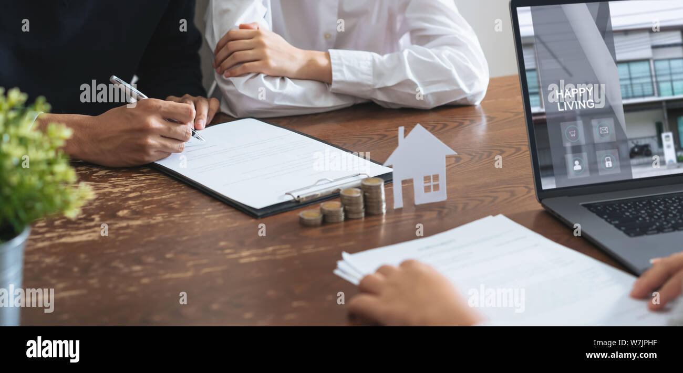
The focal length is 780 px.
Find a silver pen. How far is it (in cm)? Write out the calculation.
Pixel: (141, 97)
Edge pixels: (110, 76), (205, 140)
Apparent size = √((205 − 110)² + (140 − 76)²) = 115 px
Actual size ≈ 14.8 cm
Distance from the camera = focal length × actual size ÷ apparent size = 780 × 14.8 ÷ 115 = 100.4 cm
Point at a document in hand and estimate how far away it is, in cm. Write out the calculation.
Pixel: (517, 277)
Edge pixels: (345, 253), (667, 313)
Apparent size = √((667 − 345)² + (313 − 253)²) = 328 px
Actual size ≈ 29.7 cm
Distance from the camera = focal length × actual size ÷ apparent size = 780 × 29.7 ÷ 328 = 70.6 cm
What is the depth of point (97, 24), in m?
1.287
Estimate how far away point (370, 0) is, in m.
1.305
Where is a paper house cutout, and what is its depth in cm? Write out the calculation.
Pixel: (419, 166)
Edge pixels: (418, 123), (421, 204)
Apparent size = √((421 − 418)² + (204 − 123)²) = 81 px
Actual size ≈ 8.8 cm
Distance from the camera = focal length × actual size ÷ apparent size = 780 × 8.8 ÷ 81 = 84.7 cm
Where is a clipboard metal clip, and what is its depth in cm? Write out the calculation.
Pixel: (324, 189)
Edge pixels: (286, 194), (369, 176)
Apparent size = √((369 − 286)² + (194 − 176)²) = 85 px
Actual size ≈ 9.5 cm
Distance from the camera = focal length × actual size ÷ apparent size = 780 × 9.5 ÷ 85 = 87.2 cm
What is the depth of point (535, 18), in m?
0.838
